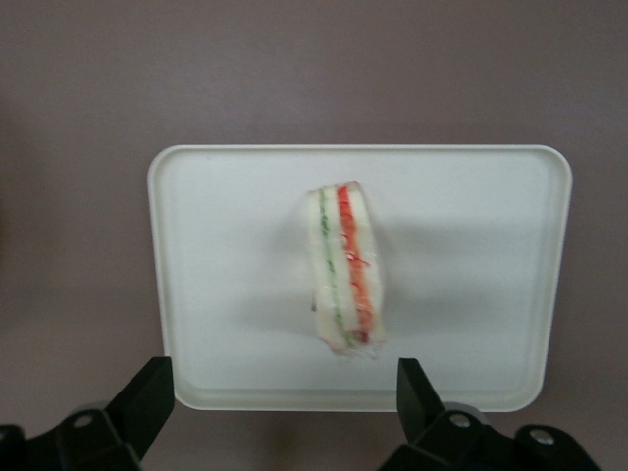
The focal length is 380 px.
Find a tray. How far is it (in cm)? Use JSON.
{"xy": [469, 218], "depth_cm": 35.4}
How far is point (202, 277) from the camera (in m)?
0.371
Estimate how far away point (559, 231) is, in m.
0.354
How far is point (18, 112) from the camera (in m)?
0.342
